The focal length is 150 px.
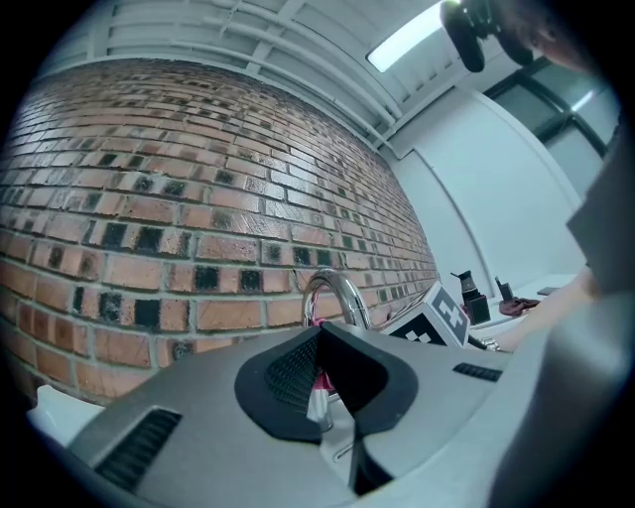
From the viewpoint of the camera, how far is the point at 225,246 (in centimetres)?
25.7

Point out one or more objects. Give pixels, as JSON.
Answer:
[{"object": "spout", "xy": [332, 288]}]

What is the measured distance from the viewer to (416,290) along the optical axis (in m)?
0.69

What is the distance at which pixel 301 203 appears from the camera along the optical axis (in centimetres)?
42.0

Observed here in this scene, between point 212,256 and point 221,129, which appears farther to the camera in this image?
point 221,129

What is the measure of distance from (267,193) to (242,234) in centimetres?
13.9

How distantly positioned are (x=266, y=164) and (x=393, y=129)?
1872 millimetres

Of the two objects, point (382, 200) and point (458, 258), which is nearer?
point (382, 200)

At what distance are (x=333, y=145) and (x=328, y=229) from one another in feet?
2.15

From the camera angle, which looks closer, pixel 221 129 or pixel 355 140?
pixel 221 129

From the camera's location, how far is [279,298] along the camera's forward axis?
0.936 ft

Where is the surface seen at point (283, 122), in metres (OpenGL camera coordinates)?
(-0.169, 0.609, -0.556)

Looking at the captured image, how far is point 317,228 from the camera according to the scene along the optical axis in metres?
0.42

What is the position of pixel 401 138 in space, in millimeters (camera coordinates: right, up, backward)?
(1024, 1435, -1461)

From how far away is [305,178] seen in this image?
0.48m

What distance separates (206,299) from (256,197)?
249mm

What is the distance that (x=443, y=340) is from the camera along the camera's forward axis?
0.311ft

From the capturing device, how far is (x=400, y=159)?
1.50 metres
